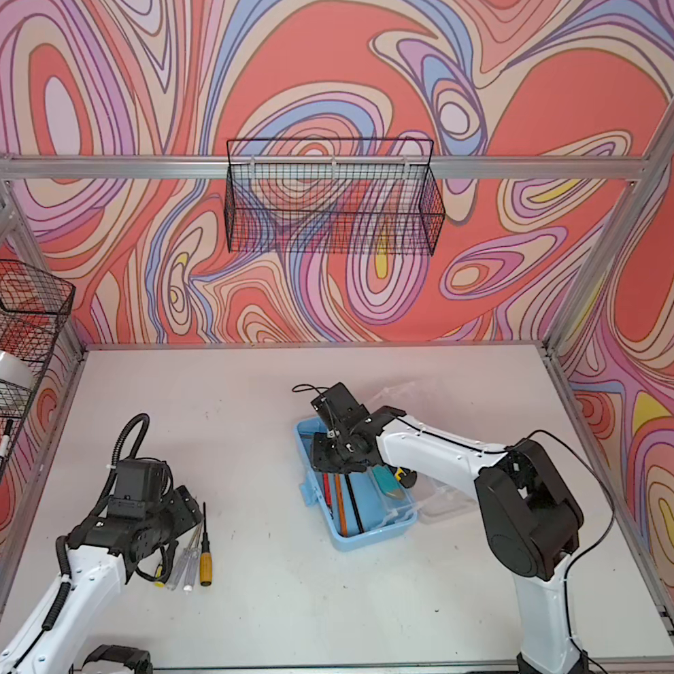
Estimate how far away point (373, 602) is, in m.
0.85
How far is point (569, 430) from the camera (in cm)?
108.6
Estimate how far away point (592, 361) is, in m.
1.13
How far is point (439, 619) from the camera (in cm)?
83.2
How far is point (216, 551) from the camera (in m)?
0.91
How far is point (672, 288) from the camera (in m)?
0.89
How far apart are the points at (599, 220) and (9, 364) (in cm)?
114.8
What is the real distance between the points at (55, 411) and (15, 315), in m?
0.25
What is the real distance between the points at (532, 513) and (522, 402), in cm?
66.3
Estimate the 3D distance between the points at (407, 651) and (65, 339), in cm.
100.9
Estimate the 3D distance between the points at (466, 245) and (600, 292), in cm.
32.4
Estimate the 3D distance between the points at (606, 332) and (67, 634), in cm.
113.4
